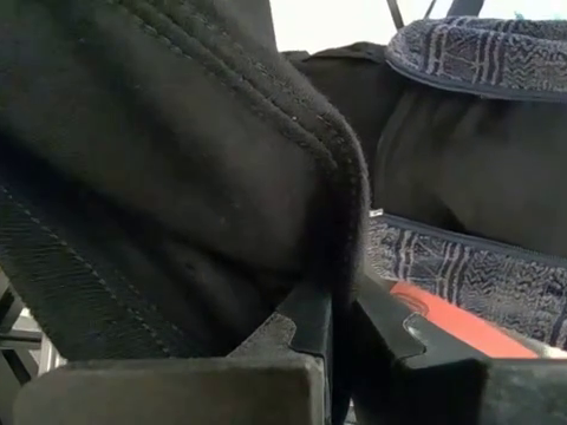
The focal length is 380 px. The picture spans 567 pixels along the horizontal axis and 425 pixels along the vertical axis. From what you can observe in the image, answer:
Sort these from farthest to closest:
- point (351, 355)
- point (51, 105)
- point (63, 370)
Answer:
point (51, 105) > point (351, 355) > point (63, 370)

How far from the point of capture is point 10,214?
0.110 m

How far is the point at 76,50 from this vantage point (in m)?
0.109

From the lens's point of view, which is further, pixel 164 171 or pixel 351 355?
pixel 164 171

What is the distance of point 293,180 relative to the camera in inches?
4.25

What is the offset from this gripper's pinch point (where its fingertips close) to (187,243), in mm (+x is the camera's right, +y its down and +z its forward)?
(-45, -10, 12)

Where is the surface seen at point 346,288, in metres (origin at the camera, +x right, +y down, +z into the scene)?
(0.014, 0.017, 0.086)

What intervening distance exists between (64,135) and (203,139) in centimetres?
4.4

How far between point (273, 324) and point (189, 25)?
76 millimetres

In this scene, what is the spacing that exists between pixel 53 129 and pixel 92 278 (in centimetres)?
4.6

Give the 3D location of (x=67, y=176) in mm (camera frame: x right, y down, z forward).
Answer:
(-65, -11, 118)

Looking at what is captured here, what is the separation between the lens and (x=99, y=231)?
0.117m

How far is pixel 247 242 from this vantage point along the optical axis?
11.8cm

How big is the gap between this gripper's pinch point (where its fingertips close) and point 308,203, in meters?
0.024

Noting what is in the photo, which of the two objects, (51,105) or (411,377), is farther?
(51,105)

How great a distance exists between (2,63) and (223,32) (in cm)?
6.5

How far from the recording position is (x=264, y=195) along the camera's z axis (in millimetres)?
111

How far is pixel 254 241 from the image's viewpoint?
117 millimetres

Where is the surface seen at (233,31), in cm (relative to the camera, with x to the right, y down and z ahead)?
(-1.2, -4.5, 9.6)

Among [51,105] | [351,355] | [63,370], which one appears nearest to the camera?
[63,370]

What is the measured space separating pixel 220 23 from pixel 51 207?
0.072 metres

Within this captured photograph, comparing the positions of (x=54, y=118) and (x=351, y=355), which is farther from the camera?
(x=54, y=118)

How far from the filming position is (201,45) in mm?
98

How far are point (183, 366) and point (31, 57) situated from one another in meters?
0.113

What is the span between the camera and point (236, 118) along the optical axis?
10.4cm
